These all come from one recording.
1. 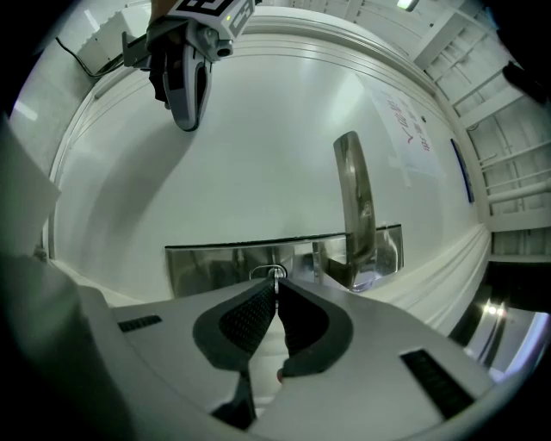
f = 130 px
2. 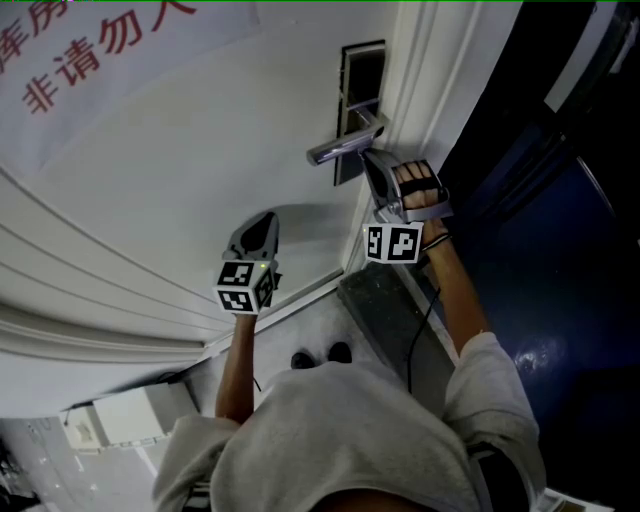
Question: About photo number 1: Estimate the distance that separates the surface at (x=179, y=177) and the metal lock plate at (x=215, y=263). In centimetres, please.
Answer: roughly 12.1 cm

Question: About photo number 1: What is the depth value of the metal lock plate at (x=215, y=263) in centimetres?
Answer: roughly 12.8 cm

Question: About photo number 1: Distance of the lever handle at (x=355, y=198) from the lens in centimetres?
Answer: roughly 8.8 cm

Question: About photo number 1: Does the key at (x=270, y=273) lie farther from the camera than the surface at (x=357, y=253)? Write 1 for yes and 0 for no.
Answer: 1

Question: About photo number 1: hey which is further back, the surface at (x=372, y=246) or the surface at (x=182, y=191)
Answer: the surface at (x=182, y=191)

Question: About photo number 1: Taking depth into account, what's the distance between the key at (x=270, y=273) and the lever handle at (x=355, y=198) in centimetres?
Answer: roughly 10.6 cm

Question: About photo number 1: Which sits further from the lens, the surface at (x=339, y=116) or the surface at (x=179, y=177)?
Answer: the surface at (x=339, y=116)

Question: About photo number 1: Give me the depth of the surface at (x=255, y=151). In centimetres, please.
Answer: roughly 15.6 cm

